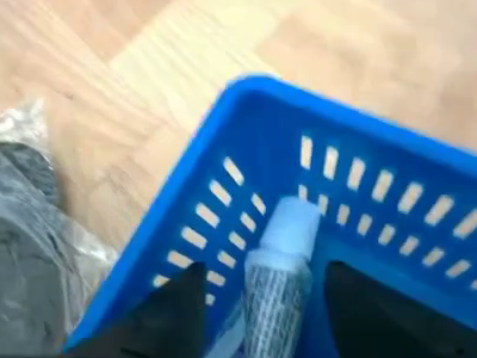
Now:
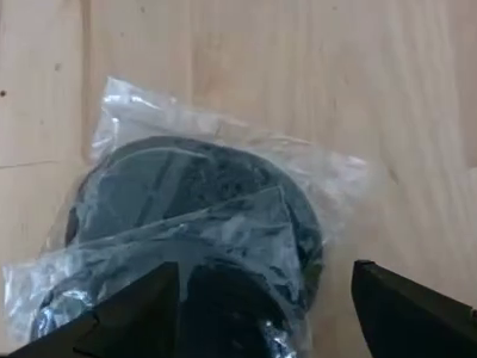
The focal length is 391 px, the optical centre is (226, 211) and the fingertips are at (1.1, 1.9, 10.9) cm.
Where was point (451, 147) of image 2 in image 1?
[89, 59]
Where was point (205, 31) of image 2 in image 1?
out of view
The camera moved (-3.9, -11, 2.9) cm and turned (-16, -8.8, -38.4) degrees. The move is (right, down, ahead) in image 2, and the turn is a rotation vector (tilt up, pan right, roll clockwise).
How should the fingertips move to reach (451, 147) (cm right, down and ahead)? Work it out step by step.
In image 1: (89, 59)
Lens distortion: small
Corrected for the turn = (89, 59) rotated by (16, 8.8, 38.4) degrees = (312, -118)
Disparity in y = -118 - 147 = -265 px
Pixels from centre = -118 - 211 = -329 px
Depth = (focal length * move down - pixels from centre * move ahead) / disparity = (391 * (-11) - (-329) * 2.9) / (-265) = (-4301 - (-954.1)) / (-265) = -3346.9 / (-265) = 12.6 cm
Right of the camera = (x - centre x) * depth / focal length = (451 - 226) * 12.6 / 391 = 7.3 cm
Down from the camera = (y - centre y) * depth / focal length = (147 - 211) * 12.6 / 391 = -2.1 cm
Offset = (right, down, depth) - fingertips = (7.3, -2.1, 12.6) - (1.1, 1.9, 10.9) = (6.2, -4.0, 1.7) cm
Between the fingers? no
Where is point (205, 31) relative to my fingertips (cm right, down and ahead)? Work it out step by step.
In image 1: out of view, so can't triangulate
Estimated depth ~ 15.5 cm
Right of the camera = (x - centre x) * depth / focal length = (205 - 226) * 15.5 / 391 = -0.8 cm
Down from the camera = (y - centre y) * depth / focal length = (31 - 211) * 15.5 / 391 = -7.1 cm
Offset = (right, down, depth) - fingertips = (-0.8, -7.1, 15.5) - (1.1, 1.9, 10.9) = (-1.9, -9.0, 4.6) cm
Between the fingers? no
